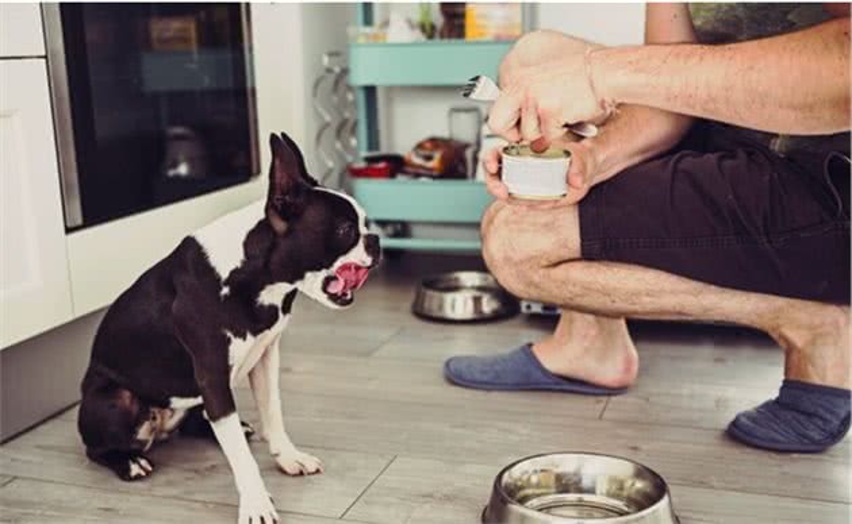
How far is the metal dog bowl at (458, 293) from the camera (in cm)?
230.9
